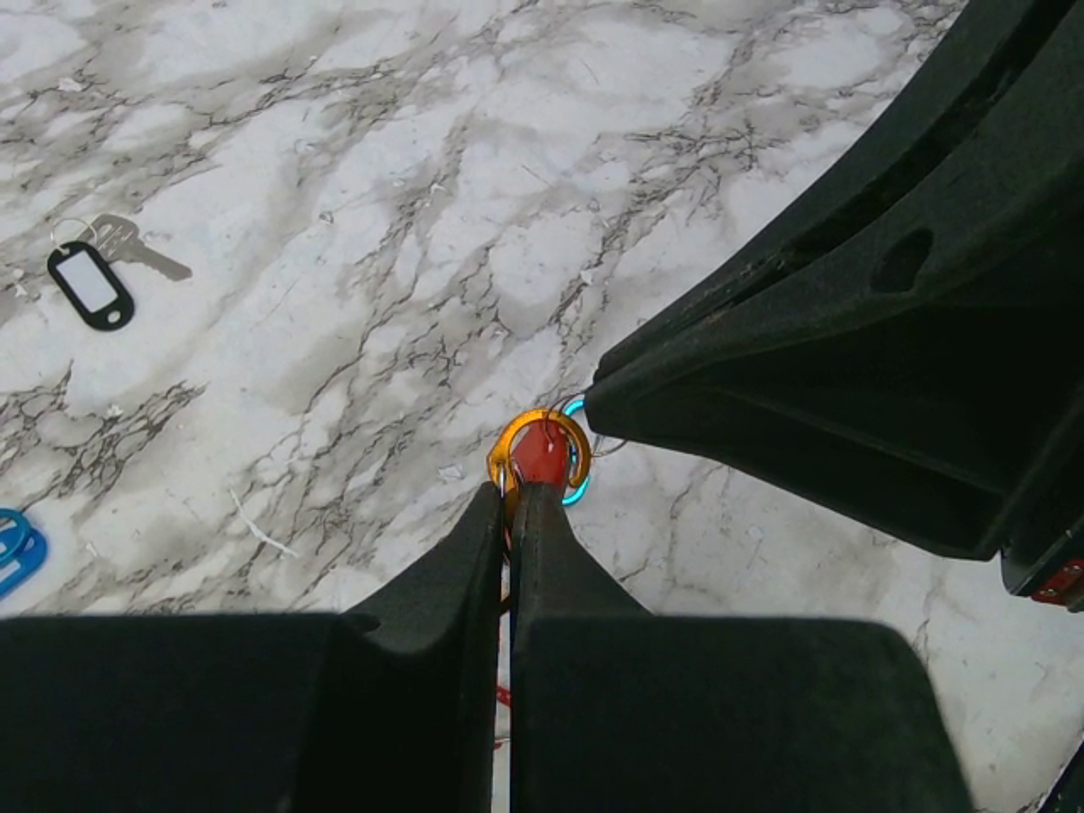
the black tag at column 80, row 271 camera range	12 in
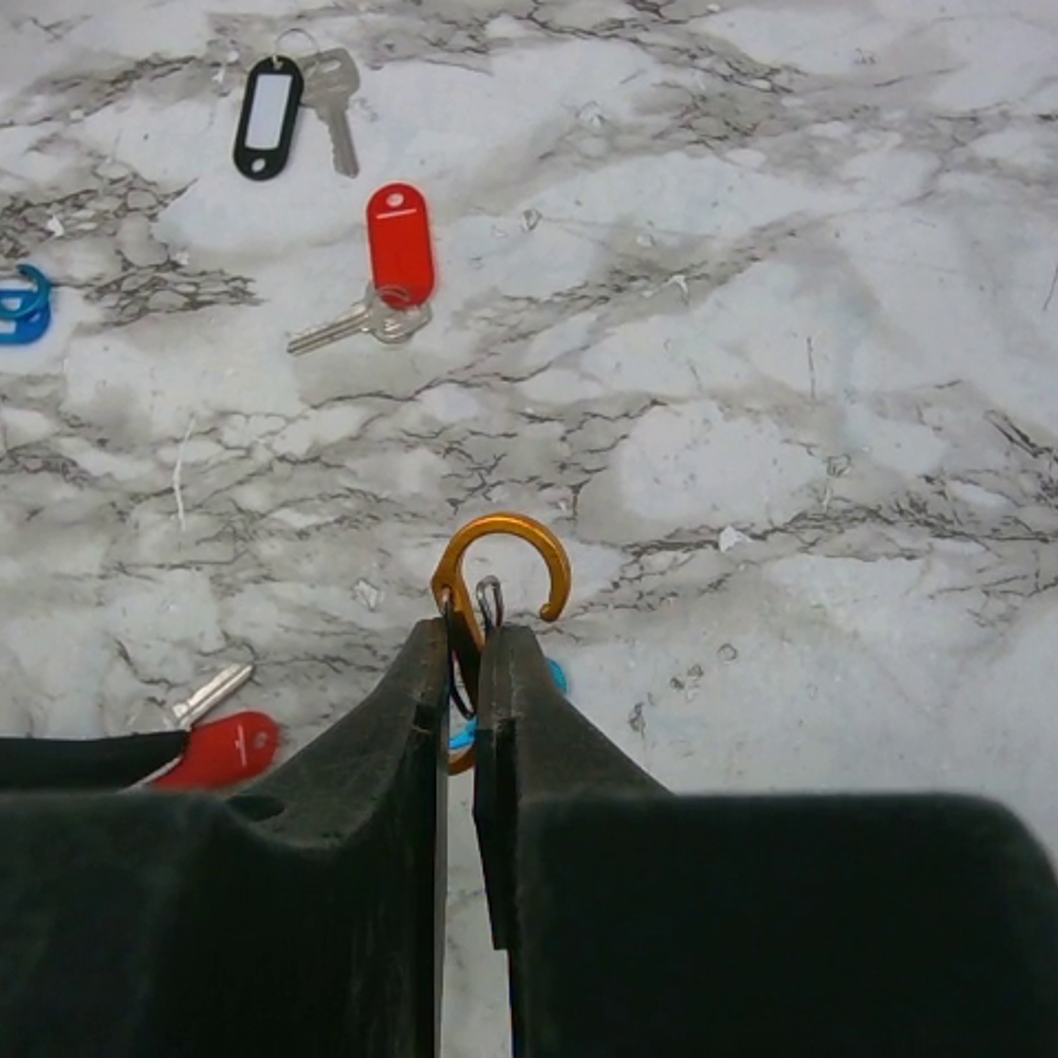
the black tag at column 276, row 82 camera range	13 in
